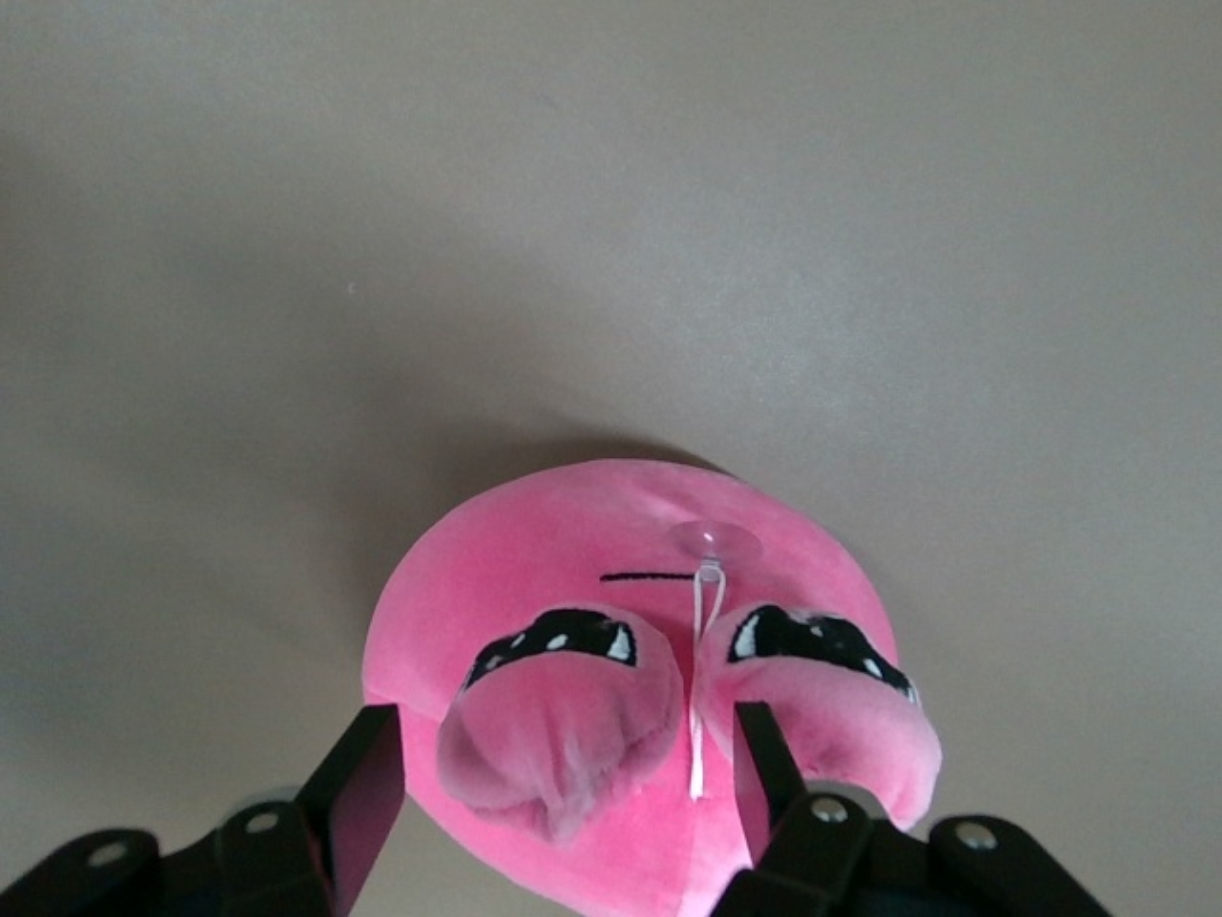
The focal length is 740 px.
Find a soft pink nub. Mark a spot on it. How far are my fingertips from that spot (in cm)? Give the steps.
Where the fingertips would meet: pixel (567, 730), depth ≈ 16.4 cm
Soft pink nub: pixel (558, 736), depth ≈ 14.1 cm
Ahead = object depth − fingertip depth = 14.1 − 16.4 = -2.3 cm
Right of the fingertips ≈ 0.0 cm
Down from the fingertips ≈ -0.7 cm
Straight-line distance = √(ahead² + right² + down²) = √((-2.3)² + 0.0² + (-0.7)²) = 2.4 cm
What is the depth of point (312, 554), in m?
0.318
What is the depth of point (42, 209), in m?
0.283
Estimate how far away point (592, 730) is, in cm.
14.2
